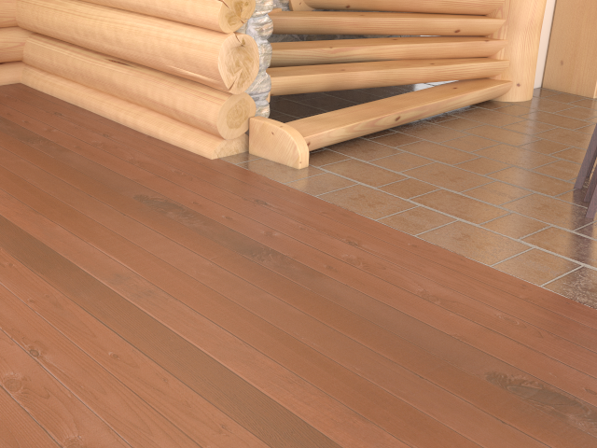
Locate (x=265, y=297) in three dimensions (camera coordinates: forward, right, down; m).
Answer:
(3.99, -0.16, 0.35)

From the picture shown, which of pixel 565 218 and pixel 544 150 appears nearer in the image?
pixel 565 218

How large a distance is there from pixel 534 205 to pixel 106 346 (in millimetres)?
3047

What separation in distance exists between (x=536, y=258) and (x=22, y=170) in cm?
337

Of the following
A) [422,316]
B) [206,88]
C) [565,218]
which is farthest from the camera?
[206,88]

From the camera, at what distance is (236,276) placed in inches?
165

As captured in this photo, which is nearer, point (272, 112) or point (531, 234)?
point (531, 234)

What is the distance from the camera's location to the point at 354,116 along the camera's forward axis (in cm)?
649

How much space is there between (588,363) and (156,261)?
2145 millimetres

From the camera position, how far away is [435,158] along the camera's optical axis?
20.4 feet

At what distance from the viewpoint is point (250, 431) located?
118 inches

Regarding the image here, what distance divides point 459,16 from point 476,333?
4.78 metres

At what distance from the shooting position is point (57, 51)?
7.50 m

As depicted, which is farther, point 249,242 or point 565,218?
point 565,218

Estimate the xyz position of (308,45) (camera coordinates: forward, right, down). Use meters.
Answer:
(7.22, 0.08, -1.54)

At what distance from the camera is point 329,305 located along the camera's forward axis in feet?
12.9

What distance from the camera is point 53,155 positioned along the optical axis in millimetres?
5909

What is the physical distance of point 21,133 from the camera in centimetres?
638

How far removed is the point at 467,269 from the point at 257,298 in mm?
1173

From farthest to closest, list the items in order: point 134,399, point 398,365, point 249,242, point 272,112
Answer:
point 272,112, point 249,242, point 398,365, point 134,399

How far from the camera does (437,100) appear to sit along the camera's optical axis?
7.09 m

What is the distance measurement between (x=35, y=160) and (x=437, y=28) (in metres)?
3.89

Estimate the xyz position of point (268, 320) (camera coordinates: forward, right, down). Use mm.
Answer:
(3773, -139, 442)
